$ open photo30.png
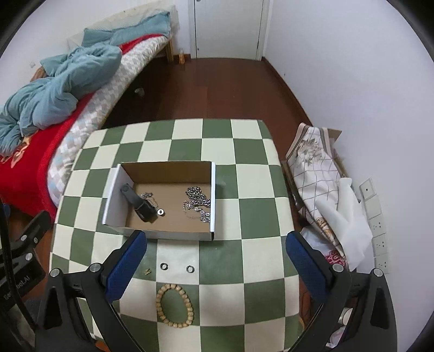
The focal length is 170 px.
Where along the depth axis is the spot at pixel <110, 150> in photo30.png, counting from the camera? About 39.2 cm.
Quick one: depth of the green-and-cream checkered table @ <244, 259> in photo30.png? About 27.3 cm.
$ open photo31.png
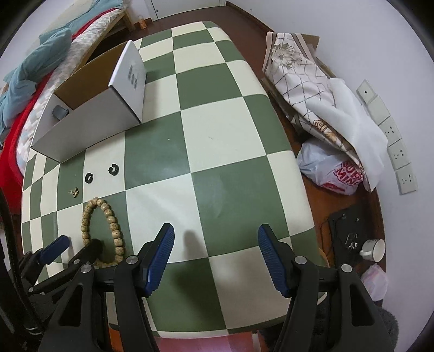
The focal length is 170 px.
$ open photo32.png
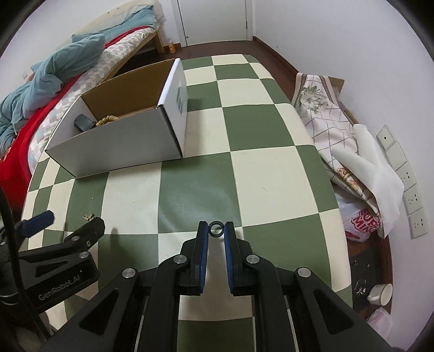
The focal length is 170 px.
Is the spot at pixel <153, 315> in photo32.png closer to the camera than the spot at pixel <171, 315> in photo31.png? Yes.
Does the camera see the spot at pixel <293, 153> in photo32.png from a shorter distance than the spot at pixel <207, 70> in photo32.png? Yes.
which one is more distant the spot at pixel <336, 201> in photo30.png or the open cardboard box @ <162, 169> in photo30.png The spot at pixel <336, 201> in photo30.png.
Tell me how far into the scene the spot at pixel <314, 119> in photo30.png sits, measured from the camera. About 98.0 cm.
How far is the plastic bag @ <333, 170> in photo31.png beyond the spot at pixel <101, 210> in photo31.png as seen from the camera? About 29.2 cm.
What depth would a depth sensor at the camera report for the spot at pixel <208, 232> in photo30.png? About 23.0 cm.
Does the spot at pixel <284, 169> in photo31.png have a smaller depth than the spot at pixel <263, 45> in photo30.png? Yes.
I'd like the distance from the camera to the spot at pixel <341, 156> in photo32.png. About 41.9 cm.
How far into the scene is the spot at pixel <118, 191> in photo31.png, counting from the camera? About 16.6 cm.
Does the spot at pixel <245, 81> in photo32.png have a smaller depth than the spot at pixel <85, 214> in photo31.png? No.
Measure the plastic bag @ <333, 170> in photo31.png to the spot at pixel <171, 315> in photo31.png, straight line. About 57.4 cm.
